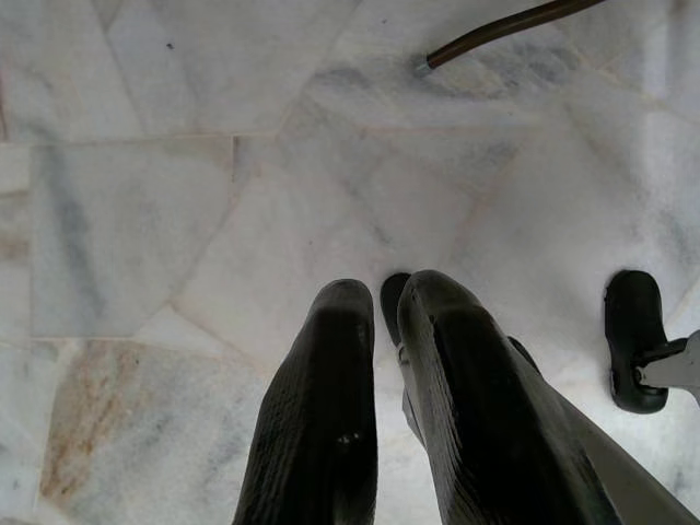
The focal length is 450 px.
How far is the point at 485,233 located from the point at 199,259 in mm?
443

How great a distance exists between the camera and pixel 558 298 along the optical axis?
64.5cm

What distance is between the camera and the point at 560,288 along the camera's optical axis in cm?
64.5

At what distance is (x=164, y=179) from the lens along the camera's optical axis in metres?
0.713

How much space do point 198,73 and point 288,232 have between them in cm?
30.0

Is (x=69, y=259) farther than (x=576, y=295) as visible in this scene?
Yes

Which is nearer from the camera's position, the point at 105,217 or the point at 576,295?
the point at 576,295

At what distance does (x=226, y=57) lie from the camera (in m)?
0.708

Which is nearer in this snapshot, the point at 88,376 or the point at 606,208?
the point at 606,208

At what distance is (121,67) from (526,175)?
2.218 ft

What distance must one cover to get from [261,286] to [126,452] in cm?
35.3

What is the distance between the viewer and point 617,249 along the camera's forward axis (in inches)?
25.19

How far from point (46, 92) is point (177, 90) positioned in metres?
0.241

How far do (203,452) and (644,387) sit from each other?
25.64 inches

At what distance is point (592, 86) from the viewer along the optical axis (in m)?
0.650

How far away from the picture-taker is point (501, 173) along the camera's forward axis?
65.7 centimetres

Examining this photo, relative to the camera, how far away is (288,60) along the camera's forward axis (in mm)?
696

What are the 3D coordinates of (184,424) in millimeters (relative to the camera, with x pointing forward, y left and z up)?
(704, 272, -255)

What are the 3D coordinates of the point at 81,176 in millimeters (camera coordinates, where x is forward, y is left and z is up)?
(732, 455, 147)

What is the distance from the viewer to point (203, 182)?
70.5 cm

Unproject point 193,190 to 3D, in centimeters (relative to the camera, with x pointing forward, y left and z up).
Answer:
(70.7, 25.9, 11.8)
